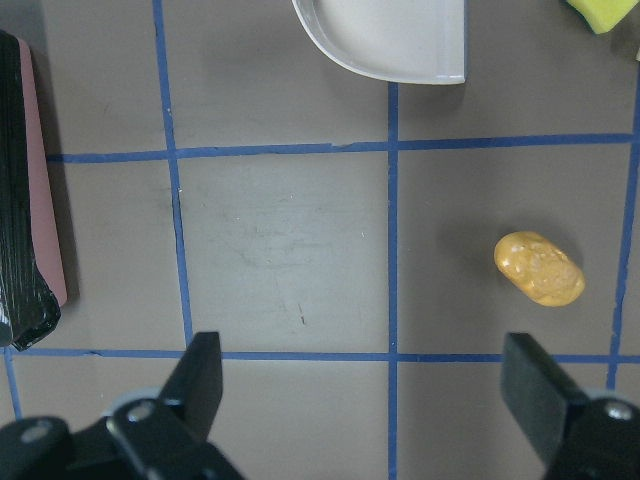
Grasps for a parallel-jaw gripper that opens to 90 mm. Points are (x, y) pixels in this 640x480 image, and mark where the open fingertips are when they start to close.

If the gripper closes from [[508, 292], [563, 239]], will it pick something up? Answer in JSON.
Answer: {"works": true}

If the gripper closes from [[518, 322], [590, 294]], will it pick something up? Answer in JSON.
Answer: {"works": false, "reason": "slips"}

